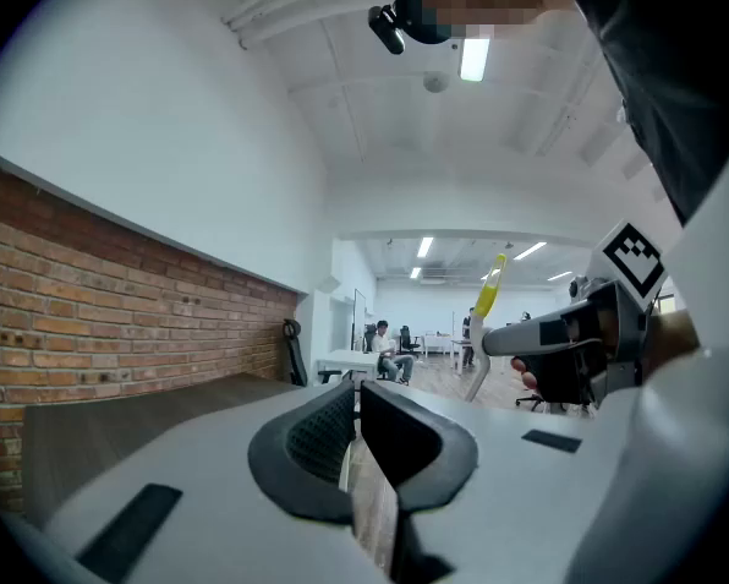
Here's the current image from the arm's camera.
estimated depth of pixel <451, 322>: 4.94 m
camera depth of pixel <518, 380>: 2.98 m
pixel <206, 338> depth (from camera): 0.80 m
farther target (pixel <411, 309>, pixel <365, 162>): pixel <411, 309>
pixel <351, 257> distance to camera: 3.35 m
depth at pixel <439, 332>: 4.96 m
